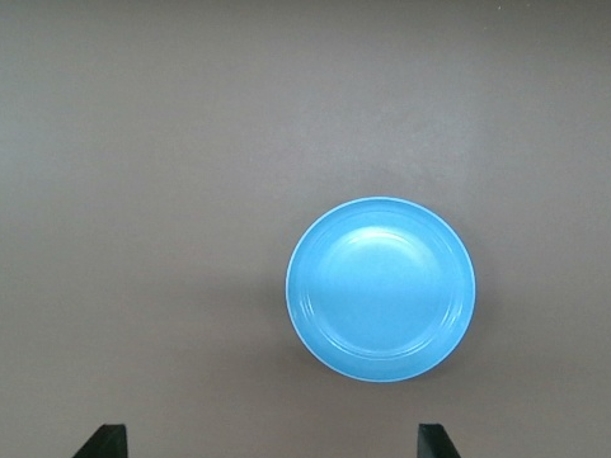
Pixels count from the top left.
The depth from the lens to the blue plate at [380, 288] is 0.531 metres.
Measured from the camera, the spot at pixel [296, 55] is 0.539 metres away.
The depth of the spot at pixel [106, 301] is 0.577 metres.
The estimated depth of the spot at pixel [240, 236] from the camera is 0.555 metres.
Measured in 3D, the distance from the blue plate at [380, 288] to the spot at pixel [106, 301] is 0.321 metres.
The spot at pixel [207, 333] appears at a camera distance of 0.564 metres.
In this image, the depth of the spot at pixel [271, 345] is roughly 0.555 metres.
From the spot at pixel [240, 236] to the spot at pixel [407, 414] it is 0.272 metres.
